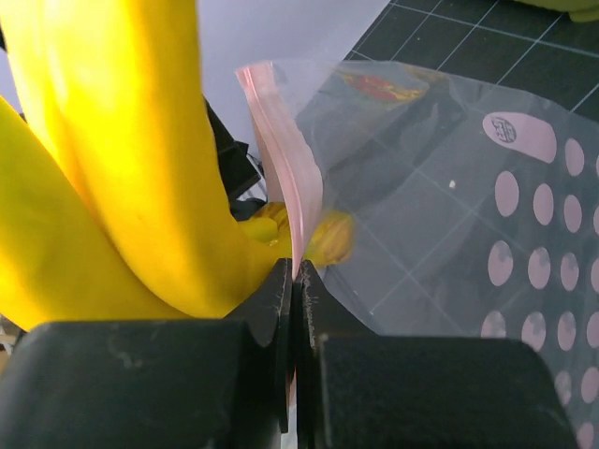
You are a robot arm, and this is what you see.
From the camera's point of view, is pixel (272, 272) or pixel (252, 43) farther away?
Pixel (252, 43) sits farther back.

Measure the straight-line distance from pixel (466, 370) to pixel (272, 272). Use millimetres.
95 millimeters or so.

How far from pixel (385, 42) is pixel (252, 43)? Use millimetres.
About 244 millimeters apart.

